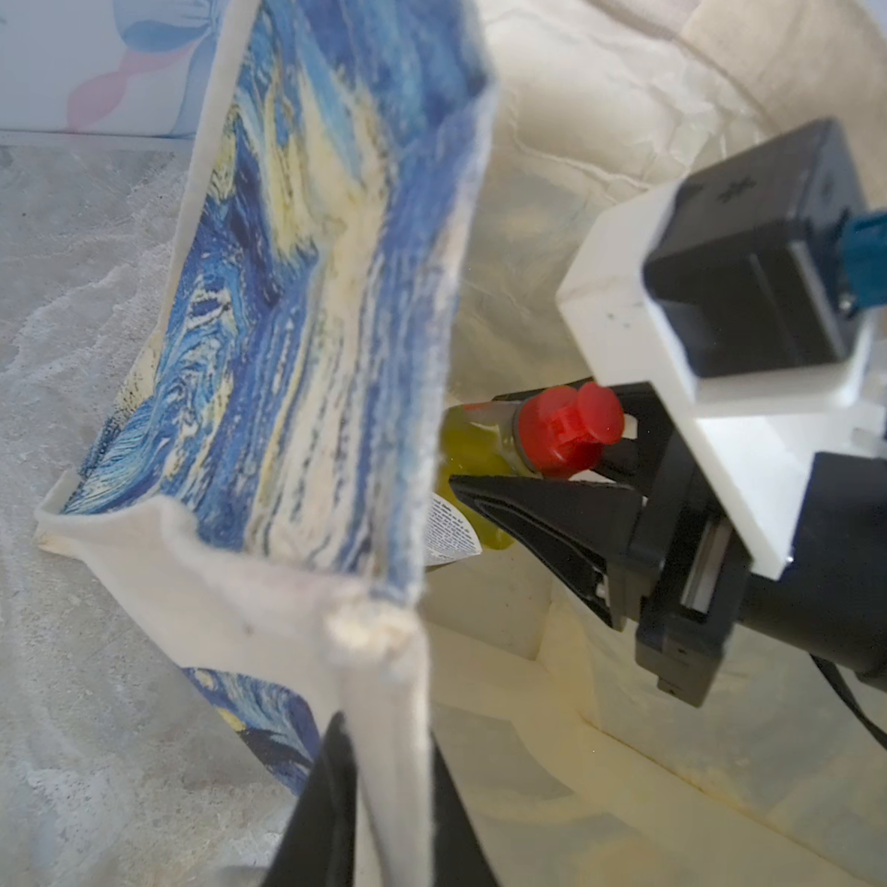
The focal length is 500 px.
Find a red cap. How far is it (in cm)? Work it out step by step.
Position in the image: (568, 422)
Opposite edges: (555, 387), (587, 468)
Size in the image = sqrt((587 - 555)**2 + (468 - 387)**2) = 87 px
True size ~ 3.0 cm
Depth = focal length * true size / size in the image = 500 * 3.0 / 87 = 17.2 cm
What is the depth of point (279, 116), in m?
0.116
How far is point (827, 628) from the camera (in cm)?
13.4
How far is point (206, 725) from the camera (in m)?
0.269
